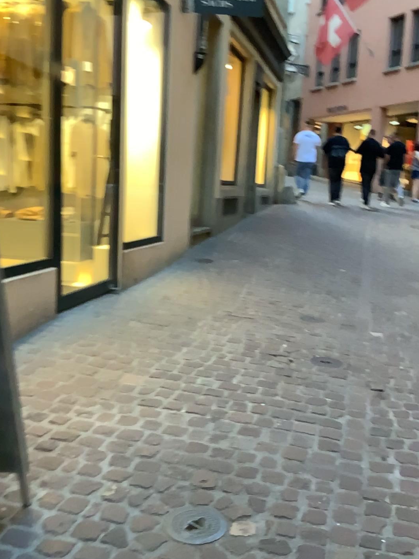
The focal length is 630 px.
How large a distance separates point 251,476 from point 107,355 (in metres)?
1.39

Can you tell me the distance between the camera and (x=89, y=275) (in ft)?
15.5

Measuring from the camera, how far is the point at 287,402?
3.06 metres

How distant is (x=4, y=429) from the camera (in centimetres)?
199

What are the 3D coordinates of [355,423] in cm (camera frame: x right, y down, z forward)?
(67, 66, 287)

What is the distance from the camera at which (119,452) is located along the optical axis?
250 centimetres

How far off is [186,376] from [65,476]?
109cm

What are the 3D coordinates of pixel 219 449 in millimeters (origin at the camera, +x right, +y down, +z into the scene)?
(40, 693, 2567)

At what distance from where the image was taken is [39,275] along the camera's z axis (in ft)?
12.6

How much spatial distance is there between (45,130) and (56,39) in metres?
0.56

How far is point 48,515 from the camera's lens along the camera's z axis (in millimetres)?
2086

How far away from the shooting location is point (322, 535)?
204cm

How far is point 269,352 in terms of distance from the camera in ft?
12.3

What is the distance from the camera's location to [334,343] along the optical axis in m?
4.00

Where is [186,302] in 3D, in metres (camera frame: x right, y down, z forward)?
(-0.17, 0.17, 4.72)

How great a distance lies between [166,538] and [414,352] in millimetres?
2380
